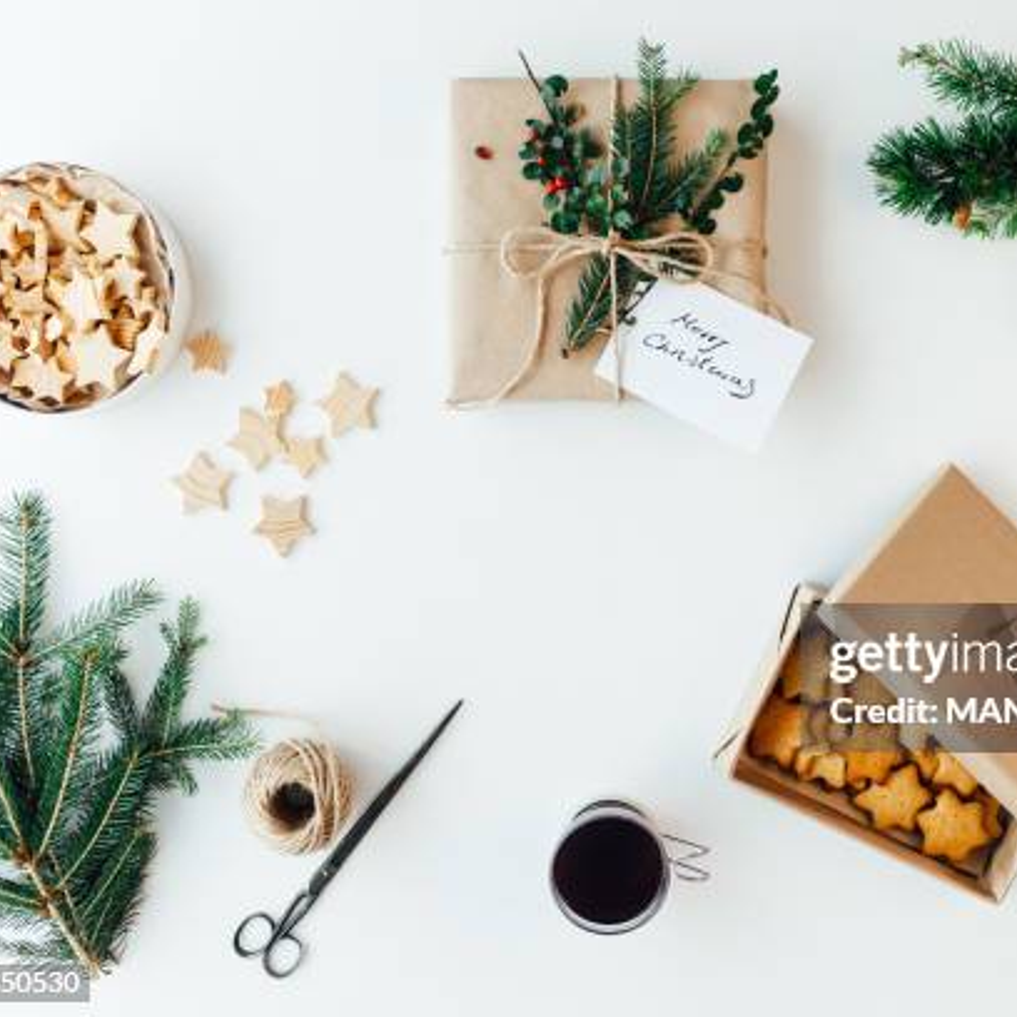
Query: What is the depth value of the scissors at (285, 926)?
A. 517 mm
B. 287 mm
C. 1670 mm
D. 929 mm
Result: D
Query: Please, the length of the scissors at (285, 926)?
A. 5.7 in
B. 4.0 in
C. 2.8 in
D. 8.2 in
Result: D
